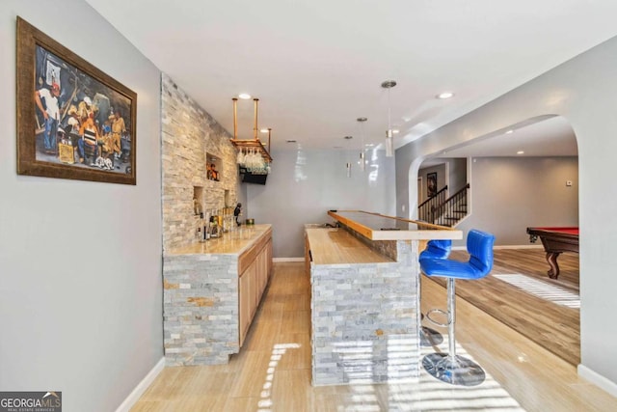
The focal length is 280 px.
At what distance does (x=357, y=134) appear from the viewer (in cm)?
502

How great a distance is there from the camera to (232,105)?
3395 millimetres

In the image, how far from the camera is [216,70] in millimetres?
2508

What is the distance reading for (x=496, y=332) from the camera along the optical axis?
3031mm

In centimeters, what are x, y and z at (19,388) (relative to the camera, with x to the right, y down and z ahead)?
(-129, 82, 125)

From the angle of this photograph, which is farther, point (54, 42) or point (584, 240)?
point (584, 240)

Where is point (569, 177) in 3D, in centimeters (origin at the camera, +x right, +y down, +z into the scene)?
(730, -81, 783)

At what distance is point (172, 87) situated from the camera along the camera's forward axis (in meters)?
2.70

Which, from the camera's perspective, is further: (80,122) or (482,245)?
(482,245)

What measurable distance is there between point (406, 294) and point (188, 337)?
1931 millimetres

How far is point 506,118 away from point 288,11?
2.67 meters

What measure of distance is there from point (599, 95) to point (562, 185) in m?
7.52

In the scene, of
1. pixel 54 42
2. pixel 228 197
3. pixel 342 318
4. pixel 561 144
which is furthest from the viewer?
pixel 561 144

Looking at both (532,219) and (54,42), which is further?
(532,219)

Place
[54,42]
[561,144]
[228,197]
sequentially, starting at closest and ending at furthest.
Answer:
[54,42] < [228,197] < [561,144]

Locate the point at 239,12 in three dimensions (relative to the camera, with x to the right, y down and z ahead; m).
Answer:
(-0.42, -1.19, 1.72)

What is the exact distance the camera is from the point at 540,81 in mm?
2619

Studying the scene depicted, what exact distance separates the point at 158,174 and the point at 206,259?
859mm

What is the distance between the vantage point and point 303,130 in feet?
15.4

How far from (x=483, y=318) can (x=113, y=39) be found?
14.7 ft

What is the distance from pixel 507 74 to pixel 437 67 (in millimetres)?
739

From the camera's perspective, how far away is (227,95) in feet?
10.0

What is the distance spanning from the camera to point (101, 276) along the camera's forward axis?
5.69ft
